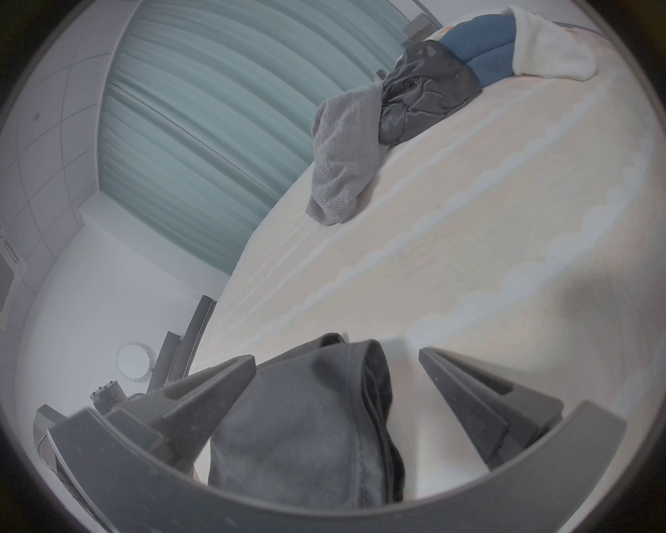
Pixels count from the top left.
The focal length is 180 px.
Which of the surface at (447,126) or the surface at (432,303) is the shorter distance from the camera? Return JSON. -> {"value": "surface at (432,303)"}
Which of the surface at (196,287) or the surface at (333,240) is the shorter distance from the camera? Return JSON. -> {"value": "surface at (333,240)"}
Which of the surface at (322,289) or the surface at (193,294) is the shorter distance from the camera? Return JSON. -> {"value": "surface at (322,289)"}
